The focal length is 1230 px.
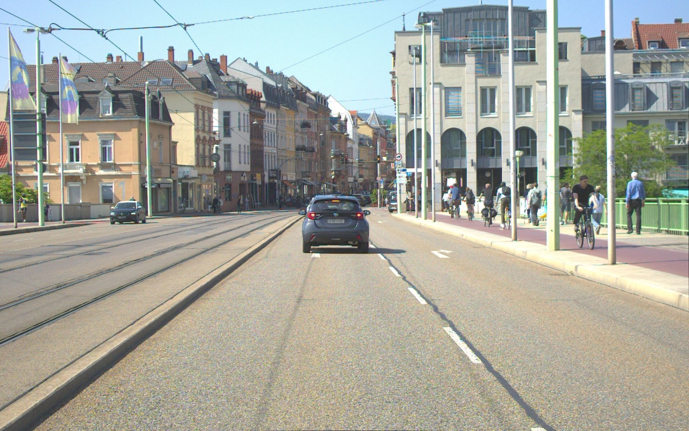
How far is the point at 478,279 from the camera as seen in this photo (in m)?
21.9

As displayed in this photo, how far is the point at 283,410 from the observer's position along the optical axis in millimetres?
8547

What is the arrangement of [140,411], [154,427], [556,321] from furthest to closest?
[556,321]
[140,411]
[154,427]

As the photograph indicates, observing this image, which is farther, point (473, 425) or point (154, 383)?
point (154, 383)

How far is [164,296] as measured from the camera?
16.9 metres

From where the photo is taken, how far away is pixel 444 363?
36.0 feet

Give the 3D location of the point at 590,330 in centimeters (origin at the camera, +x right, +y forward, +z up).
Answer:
(277, 1368, -132)

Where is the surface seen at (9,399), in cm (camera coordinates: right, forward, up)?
(-227, 840, -128)

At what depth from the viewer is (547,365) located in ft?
35.8

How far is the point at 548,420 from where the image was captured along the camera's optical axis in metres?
8.24

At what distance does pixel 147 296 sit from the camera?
1696cm

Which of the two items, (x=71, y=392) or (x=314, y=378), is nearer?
(x=71, y=392)

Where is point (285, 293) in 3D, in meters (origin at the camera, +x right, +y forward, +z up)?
(-0.87, 18.60, -1.23)

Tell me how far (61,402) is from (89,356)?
85.9 inches

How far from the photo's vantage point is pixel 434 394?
9313mm

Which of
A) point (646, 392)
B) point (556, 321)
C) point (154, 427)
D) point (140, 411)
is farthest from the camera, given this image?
point (556, 321)

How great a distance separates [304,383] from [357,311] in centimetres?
599

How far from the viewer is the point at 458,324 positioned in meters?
14.2

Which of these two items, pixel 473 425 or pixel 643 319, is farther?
pixel 643 319

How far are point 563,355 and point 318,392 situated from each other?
313 centimetres

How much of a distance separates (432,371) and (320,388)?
4.40 ft

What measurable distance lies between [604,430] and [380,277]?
14.3 m

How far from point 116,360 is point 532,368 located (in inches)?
142
